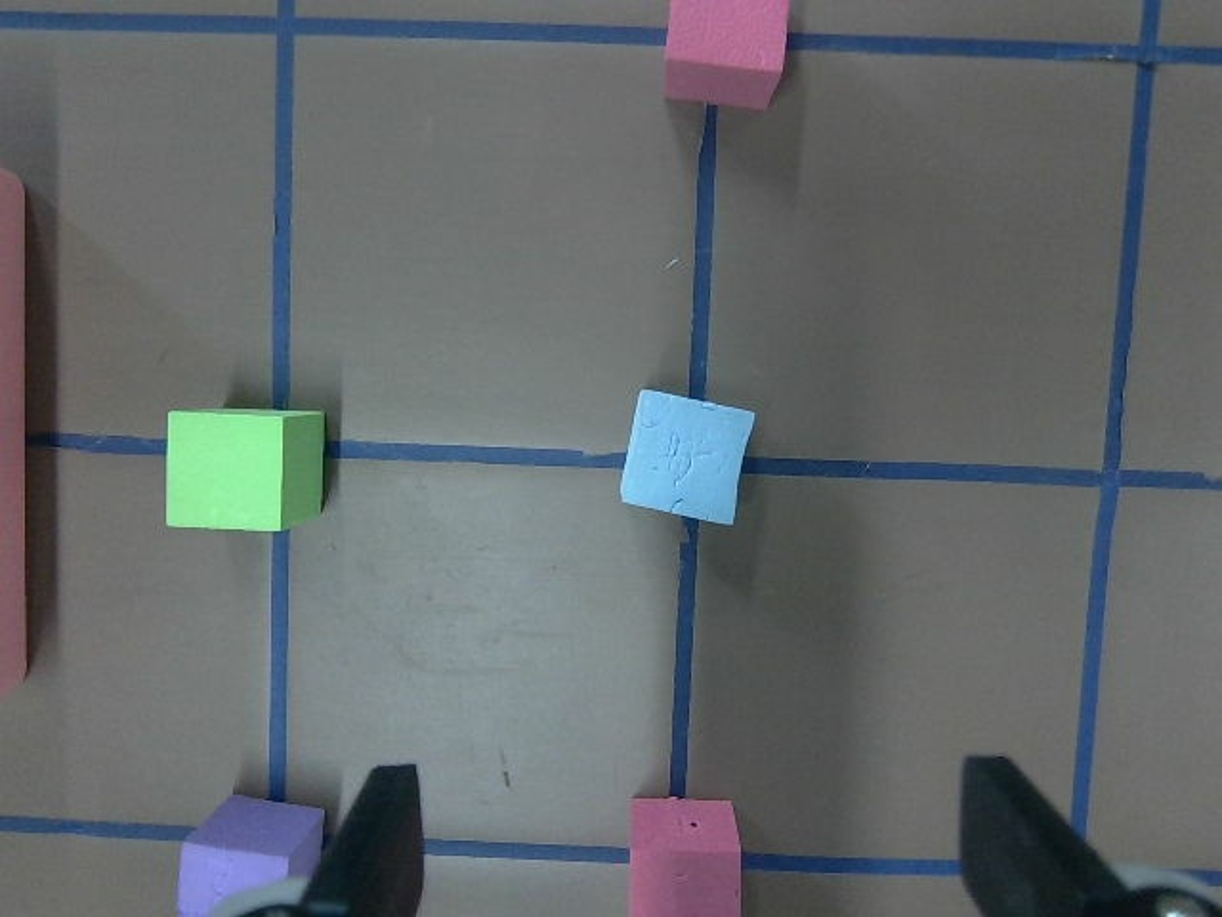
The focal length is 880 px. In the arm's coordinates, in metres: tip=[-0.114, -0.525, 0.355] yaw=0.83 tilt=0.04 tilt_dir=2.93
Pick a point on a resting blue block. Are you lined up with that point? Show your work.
Resting blue block: at (690, 444)
Going straight down, the gripper lands at: (650, 516)
Gap right in the image ~ 0.020 m
Gap up in the image ~ 0.044 m
Image right, in the arm's axes = (cos(yaw), sin(yaw)) = (cos(0.83), sin(0.83)) = (0.675, 0.738)
Image up, in the arm's axes = (-sin(yaw), cos(yaw)) = (-0.738, 0.675)
Move = gap right * image right + gap up * image up = 0.020 * (0.675, 0.738) + 0.044 * (-0.738, 0.675) = (-0.019, 0.044) m
Goal = tip + move = (-0.114, -0.525) + (-0.019, 0.044) = (-0.133, -0.481) m
Distance to move = sqrt((-0.019)**2 + 0.044**2) = 0.048 m
Lined up (within 0.02 m)? 0.048 >= 0.02, so no
